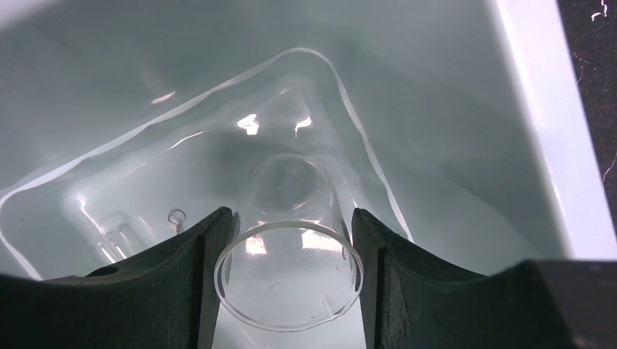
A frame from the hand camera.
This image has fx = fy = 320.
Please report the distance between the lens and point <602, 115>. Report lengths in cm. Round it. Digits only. 22
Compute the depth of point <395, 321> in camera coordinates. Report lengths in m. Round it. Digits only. 0.08
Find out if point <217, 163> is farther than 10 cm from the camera yes
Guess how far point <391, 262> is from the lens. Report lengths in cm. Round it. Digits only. 8
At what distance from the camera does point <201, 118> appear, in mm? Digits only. 180
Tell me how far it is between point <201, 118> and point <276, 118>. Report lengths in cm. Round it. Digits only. 4
